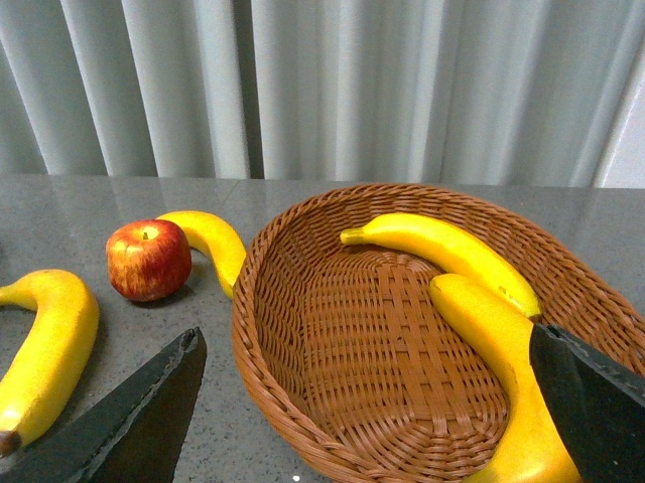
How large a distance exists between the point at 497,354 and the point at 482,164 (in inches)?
17.94

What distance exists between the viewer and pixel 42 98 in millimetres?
598

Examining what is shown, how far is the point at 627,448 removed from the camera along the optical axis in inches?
2.86

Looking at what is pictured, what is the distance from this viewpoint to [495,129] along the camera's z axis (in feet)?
1.997

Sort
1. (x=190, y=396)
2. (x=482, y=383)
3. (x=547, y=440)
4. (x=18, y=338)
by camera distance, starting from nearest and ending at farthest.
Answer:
1. (x=190, y=396)
2. (x=547, y=440)
3. (x=482, y=383)
4. (x=18, y=338)

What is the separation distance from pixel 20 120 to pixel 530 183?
2.699 ft

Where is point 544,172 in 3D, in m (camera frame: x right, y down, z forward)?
(0.353, -0.118, 0.635)

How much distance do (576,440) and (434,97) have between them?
1.880 ft

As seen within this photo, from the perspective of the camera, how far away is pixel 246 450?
240mm

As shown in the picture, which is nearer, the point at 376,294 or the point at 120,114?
the point at 376,294

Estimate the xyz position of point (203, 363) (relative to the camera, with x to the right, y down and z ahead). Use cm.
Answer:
(-2.9, 2.9, 9.8)

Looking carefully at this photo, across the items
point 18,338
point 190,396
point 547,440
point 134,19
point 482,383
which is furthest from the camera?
point 134,19

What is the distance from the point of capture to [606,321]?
264 mm

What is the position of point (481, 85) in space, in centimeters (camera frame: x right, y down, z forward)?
(23.1, -23.7, 58.3)

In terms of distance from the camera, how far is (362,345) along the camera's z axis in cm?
30.3

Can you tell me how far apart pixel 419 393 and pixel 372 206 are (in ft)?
0.697

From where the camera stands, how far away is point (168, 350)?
8.8 centimetres

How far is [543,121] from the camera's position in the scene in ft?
1.975

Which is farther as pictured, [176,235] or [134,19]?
[134,19]

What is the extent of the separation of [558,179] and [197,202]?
0.558 meters

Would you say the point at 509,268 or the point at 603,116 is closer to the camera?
the point at 509,268

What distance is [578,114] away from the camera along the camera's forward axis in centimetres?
58.6

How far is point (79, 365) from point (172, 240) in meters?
0.125
